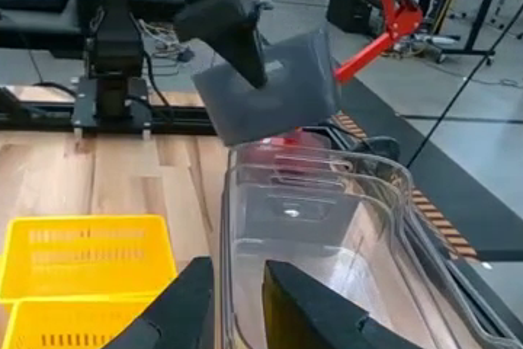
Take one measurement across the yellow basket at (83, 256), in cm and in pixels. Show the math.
True size ≈ 15.6 cm
Opposite edges: (3, 261), (171, 252)
Size in the image = sqrt((171 - 3)^2 + (261 - 252)^2) = 168 px
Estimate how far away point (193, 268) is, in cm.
9.8
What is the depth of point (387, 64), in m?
4.042
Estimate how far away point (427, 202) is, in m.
2.223
